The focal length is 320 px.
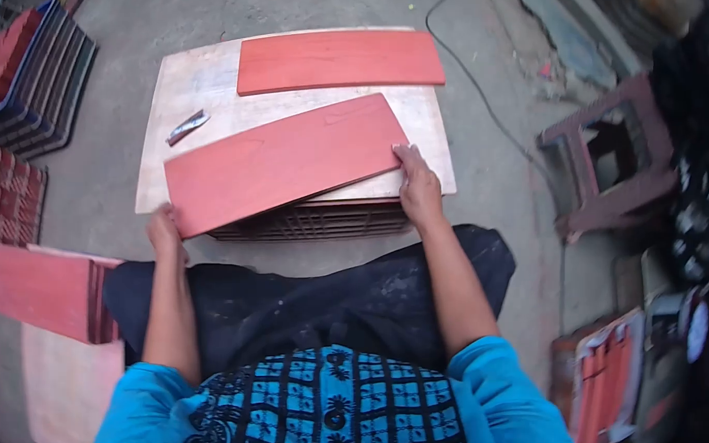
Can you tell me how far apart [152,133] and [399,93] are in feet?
1.678

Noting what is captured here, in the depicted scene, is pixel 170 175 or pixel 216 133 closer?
pixel 170 175

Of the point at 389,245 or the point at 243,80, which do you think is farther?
the point at 389,245

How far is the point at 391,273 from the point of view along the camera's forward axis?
1.620 feet

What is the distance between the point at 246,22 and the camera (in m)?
1.002

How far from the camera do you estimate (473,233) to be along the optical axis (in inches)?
18.78

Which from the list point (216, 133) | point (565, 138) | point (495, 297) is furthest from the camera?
point (565, 138)

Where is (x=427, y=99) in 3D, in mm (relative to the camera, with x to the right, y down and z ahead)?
(149, -237, 583)

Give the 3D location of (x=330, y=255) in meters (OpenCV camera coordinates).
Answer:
(-0.062, 0.088, 0.816)

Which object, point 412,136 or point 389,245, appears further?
point 389,245

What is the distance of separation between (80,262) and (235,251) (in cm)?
45.2

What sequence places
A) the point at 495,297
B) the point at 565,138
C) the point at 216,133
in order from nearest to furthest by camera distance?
1. the point at 495,297
2. the point at 216,133
3. the point at 565,138

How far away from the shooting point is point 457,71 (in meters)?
0.975

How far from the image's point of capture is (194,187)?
46.9 cm

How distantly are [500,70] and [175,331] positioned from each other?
4.034ft

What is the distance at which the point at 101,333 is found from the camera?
39.4 centimetres

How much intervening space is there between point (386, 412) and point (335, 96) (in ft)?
1.737

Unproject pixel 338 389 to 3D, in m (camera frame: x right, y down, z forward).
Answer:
(-0.009, 0.146, 0.249)

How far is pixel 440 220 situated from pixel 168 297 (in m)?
0.398

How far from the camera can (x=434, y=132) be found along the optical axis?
572 millimetres

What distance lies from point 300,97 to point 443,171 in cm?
30.0

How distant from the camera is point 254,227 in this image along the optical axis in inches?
27.65

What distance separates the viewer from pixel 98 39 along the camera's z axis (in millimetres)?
948
